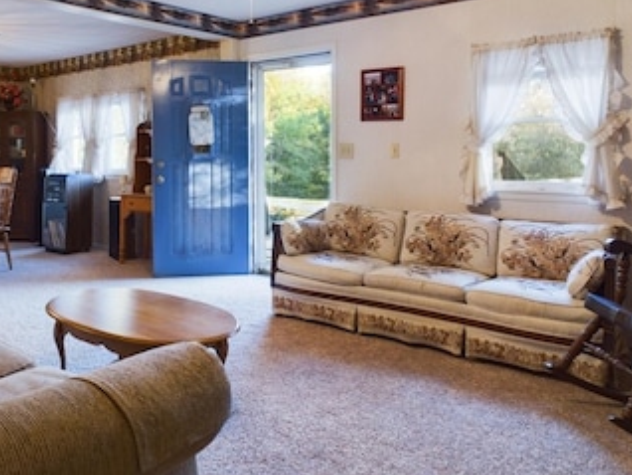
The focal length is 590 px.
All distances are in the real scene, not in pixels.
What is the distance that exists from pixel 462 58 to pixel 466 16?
29cm

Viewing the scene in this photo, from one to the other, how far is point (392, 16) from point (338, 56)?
0.53m

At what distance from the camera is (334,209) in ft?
15.0

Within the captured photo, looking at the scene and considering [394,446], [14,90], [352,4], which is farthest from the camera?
[14,90]

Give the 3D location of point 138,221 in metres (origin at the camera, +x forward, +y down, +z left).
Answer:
(6.21, -0.18, 1.96)

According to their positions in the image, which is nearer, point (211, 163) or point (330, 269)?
point (330, 269)

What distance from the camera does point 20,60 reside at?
22.6 feet

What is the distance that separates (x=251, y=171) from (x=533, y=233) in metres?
2.61

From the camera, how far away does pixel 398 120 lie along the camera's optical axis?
4601 mm

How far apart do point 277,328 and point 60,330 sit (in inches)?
61.4

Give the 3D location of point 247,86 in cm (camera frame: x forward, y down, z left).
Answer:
(527, -139, 64)

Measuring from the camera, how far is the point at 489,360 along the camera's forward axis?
11.6ft

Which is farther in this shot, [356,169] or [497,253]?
[356,169]

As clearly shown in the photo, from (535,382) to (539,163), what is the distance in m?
1.58

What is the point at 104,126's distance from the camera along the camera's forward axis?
6696 millimetres

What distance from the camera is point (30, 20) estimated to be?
15.5 feet

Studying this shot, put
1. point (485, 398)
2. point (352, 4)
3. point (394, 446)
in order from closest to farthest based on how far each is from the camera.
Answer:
point (394, 446)
point (485, 398)
point (352, 4)

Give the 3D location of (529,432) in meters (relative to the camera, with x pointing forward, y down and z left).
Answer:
(2.73, 0.80, -0.86)

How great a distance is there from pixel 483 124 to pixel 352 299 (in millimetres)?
1510

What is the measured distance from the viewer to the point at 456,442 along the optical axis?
259 centimetres

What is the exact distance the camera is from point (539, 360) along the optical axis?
336 cm

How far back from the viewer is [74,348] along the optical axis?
11.0 feet
